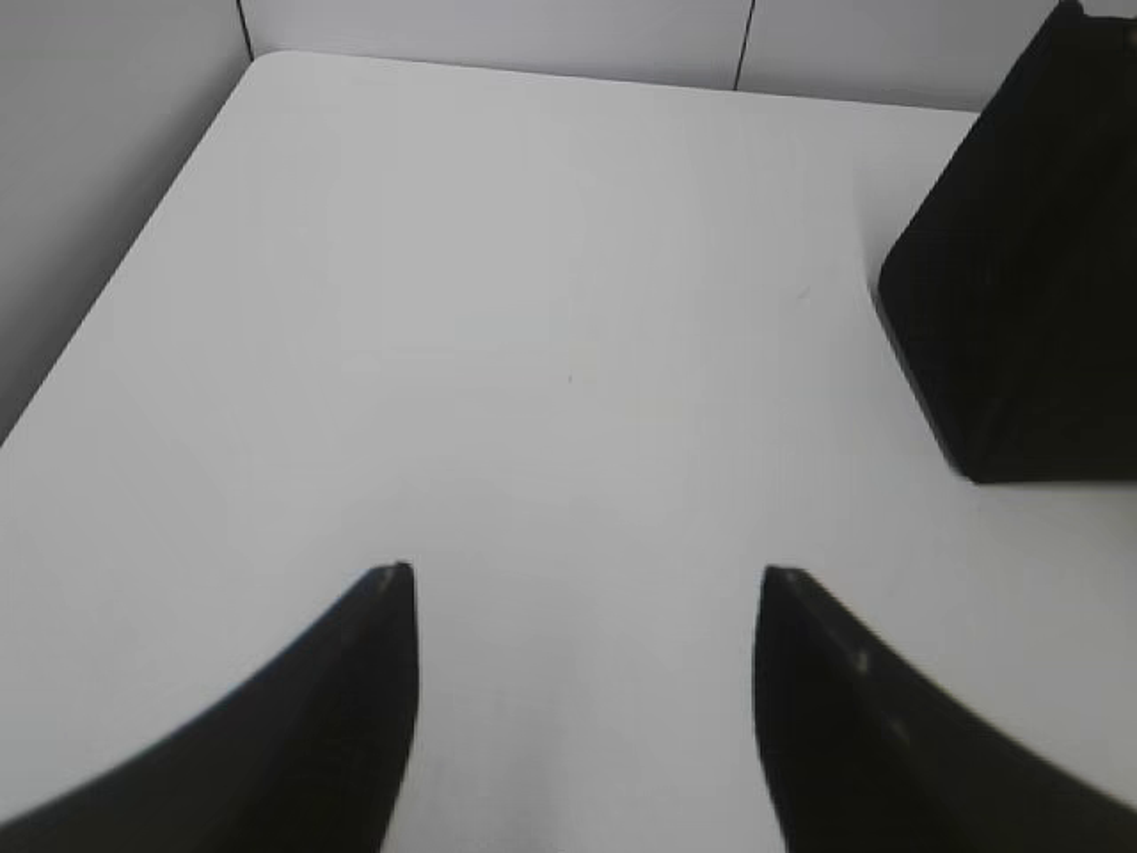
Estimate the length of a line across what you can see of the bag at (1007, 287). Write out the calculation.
Actual size ≈ 19.3 cm
Opposite edges: (1007, 79), (1007, 480)
Size in the image = 480 − 79 = 401 px
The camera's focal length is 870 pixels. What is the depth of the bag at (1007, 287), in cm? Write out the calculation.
Depth = focal length × actual size ÷ size in the image = 870 × 19.3 ÷ 401 = 41.9 cm
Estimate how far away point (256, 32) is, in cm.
69.6
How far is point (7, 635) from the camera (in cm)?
35.4
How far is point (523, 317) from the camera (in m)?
0.50
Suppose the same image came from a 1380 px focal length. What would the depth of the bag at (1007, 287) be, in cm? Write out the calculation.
Depth = focal length × actual size ÷ size in the image = 1380 × 19.3 ÷ 401 = 66.4 cm
